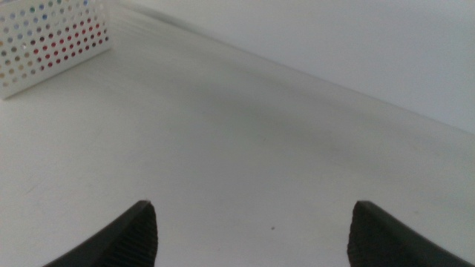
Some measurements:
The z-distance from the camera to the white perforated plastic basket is 57 centimetres.
